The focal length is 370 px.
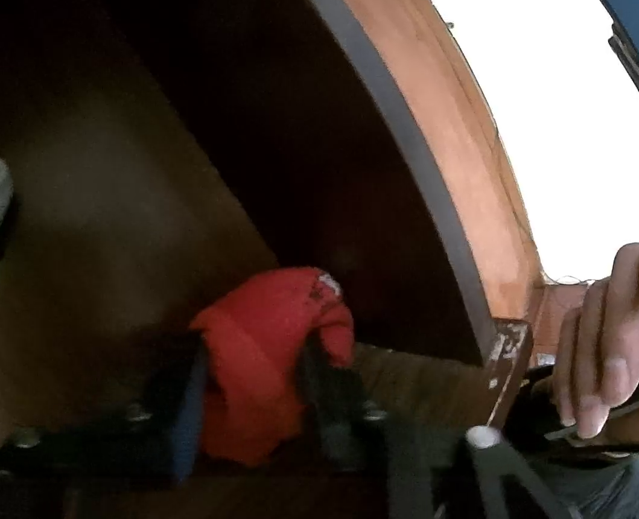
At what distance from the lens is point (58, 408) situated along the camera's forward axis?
0.261 feet

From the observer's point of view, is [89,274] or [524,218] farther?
[524,218]

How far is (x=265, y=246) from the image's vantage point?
12.7 cm

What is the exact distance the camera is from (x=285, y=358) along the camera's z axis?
105mm

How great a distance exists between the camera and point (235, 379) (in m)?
0.099

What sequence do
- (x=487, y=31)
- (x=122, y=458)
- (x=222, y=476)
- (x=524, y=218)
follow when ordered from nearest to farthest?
1. (x=122, y=458)
2. (x=222, y=476)
3. (x=487, y=31)
4. (x=524, y=218)

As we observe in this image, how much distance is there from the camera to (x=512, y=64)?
4.679ft

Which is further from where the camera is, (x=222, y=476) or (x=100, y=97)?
(x=222, y=476)

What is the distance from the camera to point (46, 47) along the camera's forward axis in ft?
0.244

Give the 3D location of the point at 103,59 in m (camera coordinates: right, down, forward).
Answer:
(-0.064, -0.062, 0.087)

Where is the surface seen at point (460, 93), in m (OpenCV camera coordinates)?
(0.755, -0.824, 1.663)

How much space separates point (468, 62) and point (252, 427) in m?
1.993

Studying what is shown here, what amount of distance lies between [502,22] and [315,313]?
181.0 cm

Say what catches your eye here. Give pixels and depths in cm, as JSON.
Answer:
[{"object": "drawer", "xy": [97, 198], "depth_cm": 8.9}, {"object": "red underwear", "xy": [266, 367], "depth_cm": 10.2}]

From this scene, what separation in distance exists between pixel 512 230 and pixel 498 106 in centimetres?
73.6

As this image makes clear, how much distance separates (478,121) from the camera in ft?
5.832

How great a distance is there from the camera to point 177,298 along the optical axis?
0.106 meters

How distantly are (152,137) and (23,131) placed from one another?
4.1 cm
